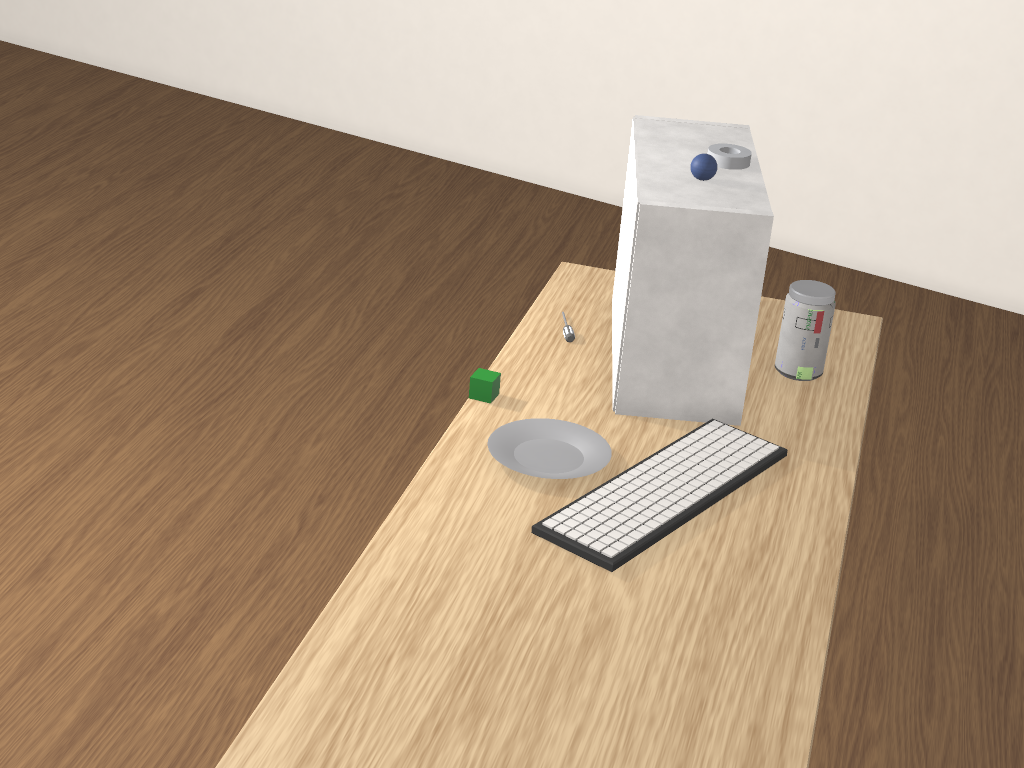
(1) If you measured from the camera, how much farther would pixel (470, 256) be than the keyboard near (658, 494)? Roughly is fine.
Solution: 254 centimeters
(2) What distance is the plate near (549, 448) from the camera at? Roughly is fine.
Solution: 228 centimeters
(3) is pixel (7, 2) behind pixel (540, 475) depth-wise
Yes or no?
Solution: Yes
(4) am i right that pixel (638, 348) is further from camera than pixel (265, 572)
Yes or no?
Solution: No
